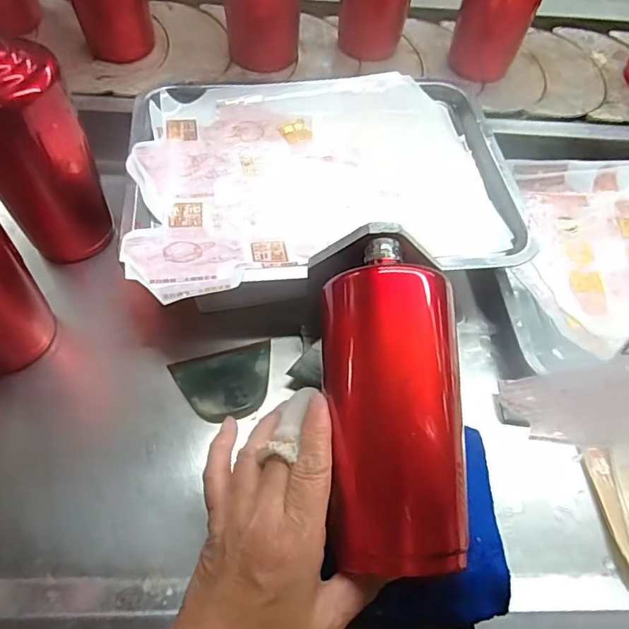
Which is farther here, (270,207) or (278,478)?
(270,207)

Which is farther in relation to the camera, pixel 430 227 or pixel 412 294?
pixel 430 227

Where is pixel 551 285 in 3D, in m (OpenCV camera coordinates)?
(0.225, -0.028, 0.481)

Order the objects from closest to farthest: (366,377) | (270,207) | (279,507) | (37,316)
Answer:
(279,507) → (366,377) → (37,316) → (270,207)

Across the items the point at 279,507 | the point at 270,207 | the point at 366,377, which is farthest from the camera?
the point at 270,207

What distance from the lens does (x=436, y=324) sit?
0.309 metres

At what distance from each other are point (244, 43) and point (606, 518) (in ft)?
1.899

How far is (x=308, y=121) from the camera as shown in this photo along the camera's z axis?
20.35 inches

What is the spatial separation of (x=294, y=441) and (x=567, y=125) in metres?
0.493

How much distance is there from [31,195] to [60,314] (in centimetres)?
10.5

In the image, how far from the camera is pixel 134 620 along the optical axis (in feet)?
1.038

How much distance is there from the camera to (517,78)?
0.632m

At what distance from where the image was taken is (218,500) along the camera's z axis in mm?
288

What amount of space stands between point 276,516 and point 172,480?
13.4 cm

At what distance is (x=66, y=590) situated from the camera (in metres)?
0.326

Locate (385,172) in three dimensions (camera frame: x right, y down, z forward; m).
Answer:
(0.069, -0.137, 0.492)

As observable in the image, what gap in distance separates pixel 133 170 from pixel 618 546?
1.565ft

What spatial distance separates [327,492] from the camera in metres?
0.269

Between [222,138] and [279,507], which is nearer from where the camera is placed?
[279,507]

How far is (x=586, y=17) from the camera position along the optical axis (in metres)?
0.704

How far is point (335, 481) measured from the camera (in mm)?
280

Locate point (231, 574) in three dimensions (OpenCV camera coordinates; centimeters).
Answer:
(-4.2, 13.1, 25.5)

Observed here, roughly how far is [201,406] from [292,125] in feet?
0.971
